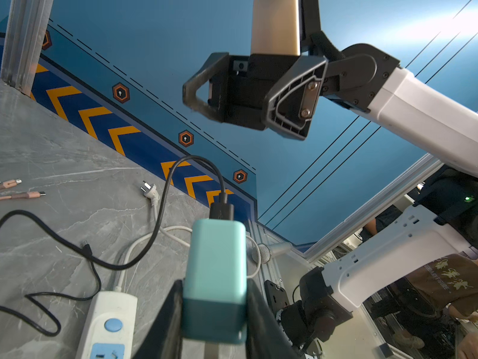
- Determine the physical width of the teal plug. (in cm) Digits only.
= 2.6
- I need the actual distance from the white power strip at (106, 338) to the teal plug at (216, 272), not the on-screen one. (in cm) Digits only.
= 22.4
